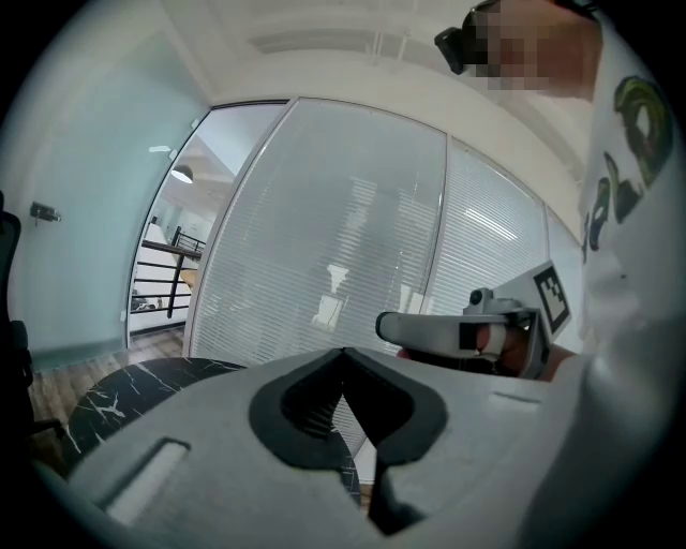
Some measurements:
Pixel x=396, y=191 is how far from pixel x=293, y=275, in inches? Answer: 26.4in
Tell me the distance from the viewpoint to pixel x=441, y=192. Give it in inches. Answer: 30.6in
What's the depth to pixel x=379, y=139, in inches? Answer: 31.6in
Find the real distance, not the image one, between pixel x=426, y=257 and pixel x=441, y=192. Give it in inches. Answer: 16.0in
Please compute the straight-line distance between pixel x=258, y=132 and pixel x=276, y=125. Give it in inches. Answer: 24.5in
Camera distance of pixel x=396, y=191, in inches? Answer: 30.4in
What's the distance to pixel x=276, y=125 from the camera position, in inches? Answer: 31.8in
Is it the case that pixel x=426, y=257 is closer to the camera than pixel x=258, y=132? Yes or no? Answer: Yes
